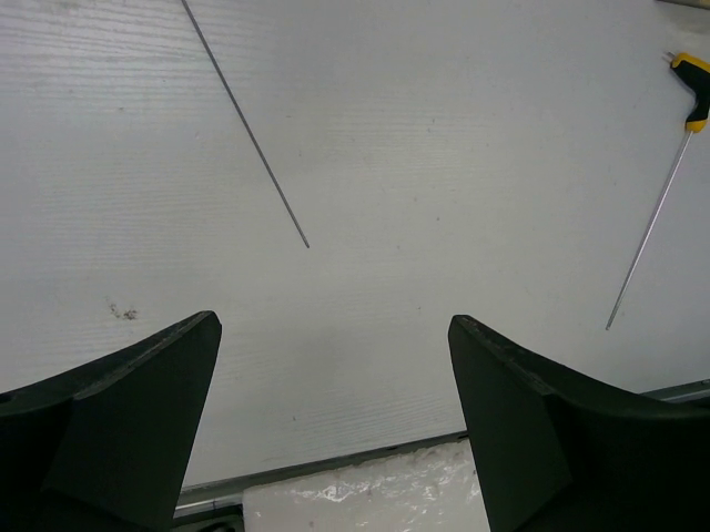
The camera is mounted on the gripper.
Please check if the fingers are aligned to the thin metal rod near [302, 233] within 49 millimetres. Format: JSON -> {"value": false}
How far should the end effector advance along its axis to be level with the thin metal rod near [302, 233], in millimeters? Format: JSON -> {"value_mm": 137}
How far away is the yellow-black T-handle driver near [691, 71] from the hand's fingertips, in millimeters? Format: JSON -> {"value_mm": 431}
